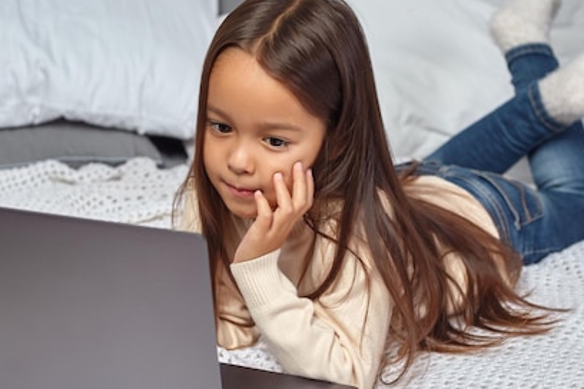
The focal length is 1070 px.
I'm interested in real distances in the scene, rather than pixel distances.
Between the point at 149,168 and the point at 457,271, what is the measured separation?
60 centimetres

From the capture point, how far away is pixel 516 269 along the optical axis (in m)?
1.38

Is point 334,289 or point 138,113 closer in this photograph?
point 334,289

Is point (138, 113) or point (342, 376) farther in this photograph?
point (138, 113)

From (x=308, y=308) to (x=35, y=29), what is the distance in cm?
89

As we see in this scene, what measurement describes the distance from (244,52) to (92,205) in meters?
0.56

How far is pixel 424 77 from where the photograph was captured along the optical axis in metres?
1.88

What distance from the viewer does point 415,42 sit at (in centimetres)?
193

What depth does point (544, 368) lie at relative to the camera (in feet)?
3.71

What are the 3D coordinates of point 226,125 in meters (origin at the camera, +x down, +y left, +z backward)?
(-0.07, 0.07, -1.07)

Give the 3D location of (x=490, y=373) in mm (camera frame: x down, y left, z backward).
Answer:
(187, -206, -1116)

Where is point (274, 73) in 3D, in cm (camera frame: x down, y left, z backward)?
(-12, 2, -103)

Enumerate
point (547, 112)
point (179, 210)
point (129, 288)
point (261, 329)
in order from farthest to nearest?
1. point (547, 112)
2. point (179, 210)
3. point (261, 329)
4. point (129, 288)

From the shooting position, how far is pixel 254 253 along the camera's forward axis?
1.06m

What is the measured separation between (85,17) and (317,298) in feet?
2.82

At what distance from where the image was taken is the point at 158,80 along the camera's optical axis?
178 centimetres

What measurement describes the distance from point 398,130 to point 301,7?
0.76m

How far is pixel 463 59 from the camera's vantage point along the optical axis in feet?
6.31

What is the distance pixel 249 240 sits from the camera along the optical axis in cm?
105

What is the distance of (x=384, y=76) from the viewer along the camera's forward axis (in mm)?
1850

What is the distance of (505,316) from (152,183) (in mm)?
614

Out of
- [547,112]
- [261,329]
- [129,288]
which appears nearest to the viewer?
[129,288]

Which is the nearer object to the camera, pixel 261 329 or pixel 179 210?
pixel 261 329
